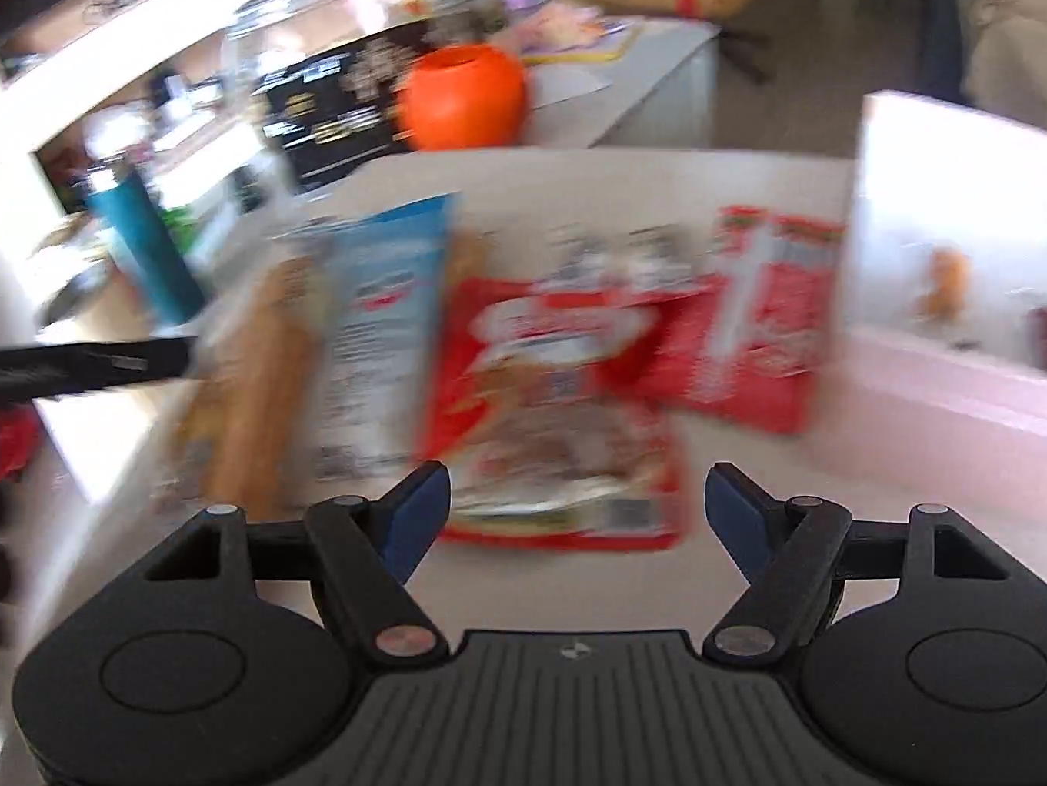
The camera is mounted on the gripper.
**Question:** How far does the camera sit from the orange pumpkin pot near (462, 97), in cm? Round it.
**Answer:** about 56 cm

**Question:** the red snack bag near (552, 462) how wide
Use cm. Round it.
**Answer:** about 9 cm

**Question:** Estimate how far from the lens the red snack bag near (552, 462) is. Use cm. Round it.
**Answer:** about 19 cm

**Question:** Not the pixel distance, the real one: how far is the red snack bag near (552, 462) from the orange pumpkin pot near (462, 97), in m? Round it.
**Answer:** about 0.48 m

